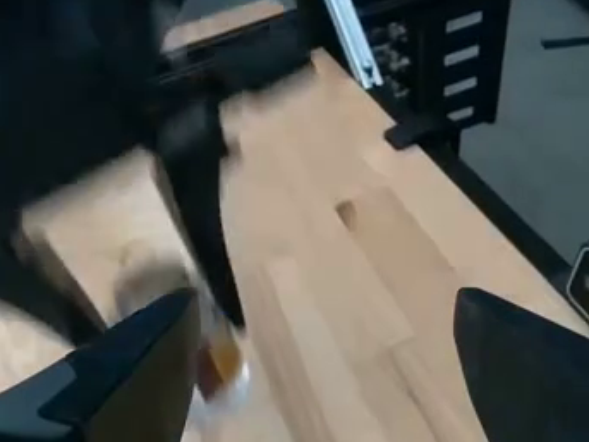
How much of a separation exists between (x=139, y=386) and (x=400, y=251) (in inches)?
13.12

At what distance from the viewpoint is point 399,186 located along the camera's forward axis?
44.0cm

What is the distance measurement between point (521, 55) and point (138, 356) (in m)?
2.228

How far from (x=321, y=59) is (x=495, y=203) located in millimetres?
283

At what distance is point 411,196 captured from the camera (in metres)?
0.429

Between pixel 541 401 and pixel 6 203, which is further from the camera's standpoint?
pixel 6 203

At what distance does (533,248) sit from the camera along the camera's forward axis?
374mm

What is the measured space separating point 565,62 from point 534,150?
0.521 meters

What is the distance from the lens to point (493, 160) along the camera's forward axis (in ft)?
5.413

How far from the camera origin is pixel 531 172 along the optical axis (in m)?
1.588

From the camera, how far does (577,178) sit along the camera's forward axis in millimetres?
1546

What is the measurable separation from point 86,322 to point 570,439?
0.543 ft

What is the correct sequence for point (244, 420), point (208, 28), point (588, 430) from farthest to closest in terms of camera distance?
point (208, 28) → point (244, 420) → point (588, 430)

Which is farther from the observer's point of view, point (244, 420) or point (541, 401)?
point (244, 420)

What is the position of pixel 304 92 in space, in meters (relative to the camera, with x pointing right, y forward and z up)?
(0.010, 0.569, 0.131)

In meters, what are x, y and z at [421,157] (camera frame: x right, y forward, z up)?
(0.104, 0.462, 0.052)

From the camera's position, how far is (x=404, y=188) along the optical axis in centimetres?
43.9

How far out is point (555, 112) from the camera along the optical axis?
69.87 inches

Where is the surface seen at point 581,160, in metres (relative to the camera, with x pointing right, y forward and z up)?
(0.809, 1.597, 0.169)

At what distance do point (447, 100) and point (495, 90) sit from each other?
6.9 cm

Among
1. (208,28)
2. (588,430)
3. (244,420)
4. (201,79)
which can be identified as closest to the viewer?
(588,430)

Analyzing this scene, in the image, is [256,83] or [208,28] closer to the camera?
[256,83]

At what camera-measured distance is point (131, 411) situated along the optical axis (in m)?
0.070
